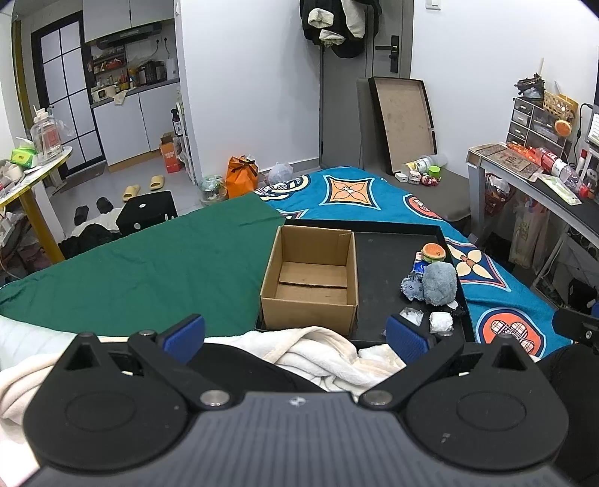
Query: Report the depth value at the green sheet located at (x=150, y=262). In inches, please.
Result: 26.7 inches
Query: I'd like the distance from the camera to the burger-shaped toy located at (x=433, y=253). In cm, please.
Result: 57.8 centimetres
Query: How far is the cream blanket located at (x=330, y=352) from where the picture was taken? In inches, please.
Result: 15.7 inches
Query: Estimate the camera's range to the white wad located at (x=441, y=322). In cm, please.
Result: 47.3 centimetres
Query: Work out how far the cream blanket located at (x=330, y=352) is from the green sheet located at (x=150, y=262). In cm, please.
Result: 53.9 centimetres
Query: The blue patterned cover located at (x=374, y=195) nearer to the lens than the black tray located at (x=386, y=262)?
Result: no
